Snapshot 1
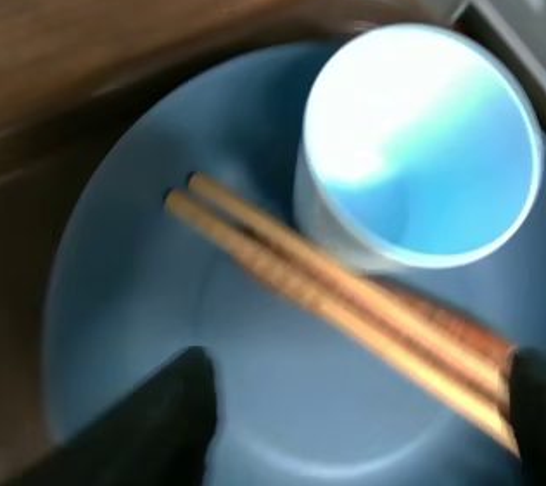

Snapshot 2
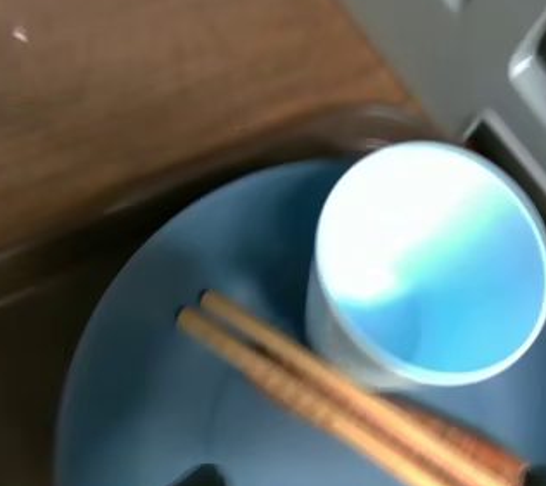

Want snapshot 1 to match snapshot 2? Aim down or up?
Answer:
up
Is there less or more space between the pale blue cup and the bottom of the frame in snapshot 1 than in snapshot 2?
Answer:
more
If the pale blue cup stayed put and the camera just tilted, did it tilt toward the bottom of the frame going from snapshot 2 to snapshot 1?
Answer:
yes
